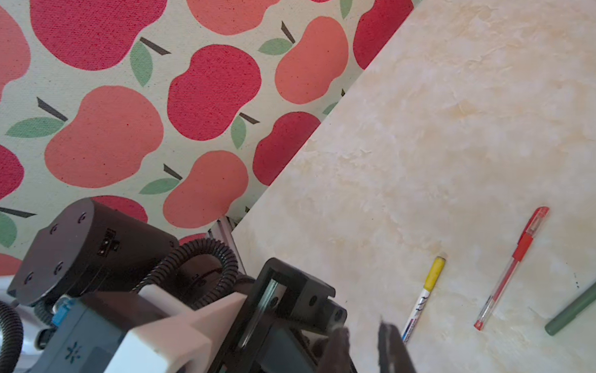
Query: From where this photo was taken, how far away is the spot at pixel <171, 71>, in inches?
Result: 24.4 inches.
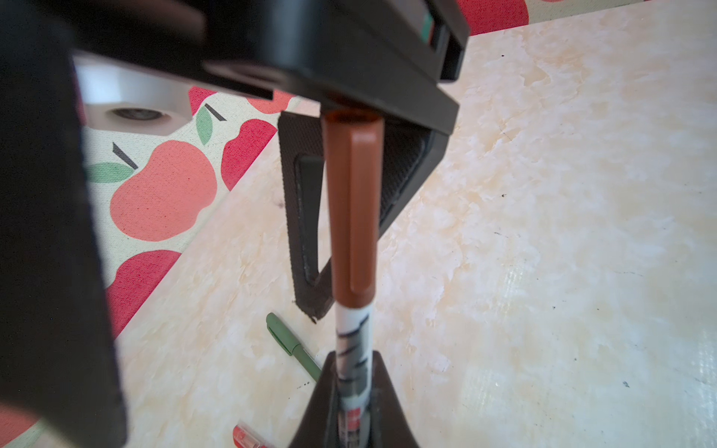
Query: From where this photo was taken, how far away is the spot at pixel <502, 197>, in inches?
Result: 10.7 inches.
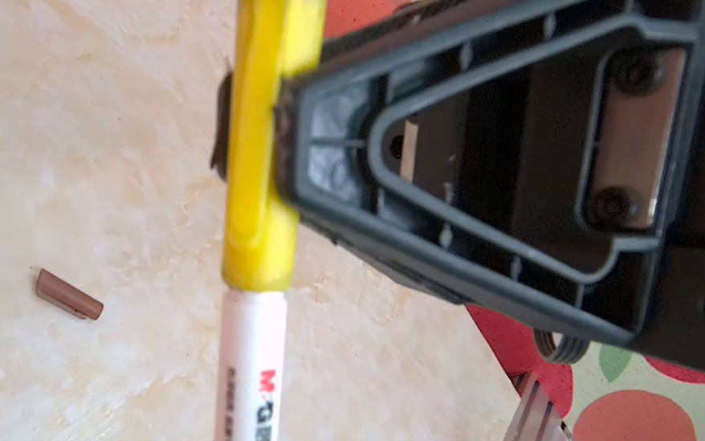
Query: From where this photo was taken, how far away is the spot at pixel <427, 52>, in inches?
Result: 3.2 inches.
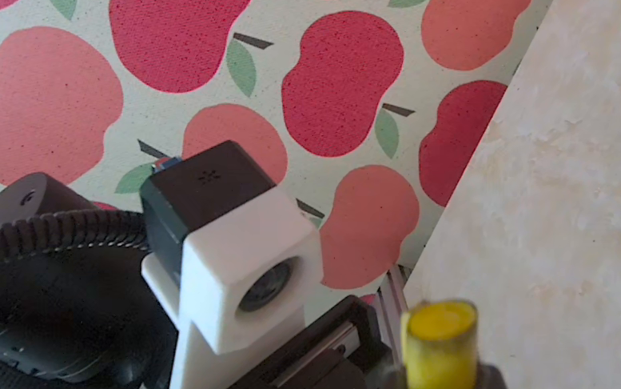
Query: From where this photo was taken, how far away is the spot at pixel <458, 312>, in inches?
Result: 3.3 inches.
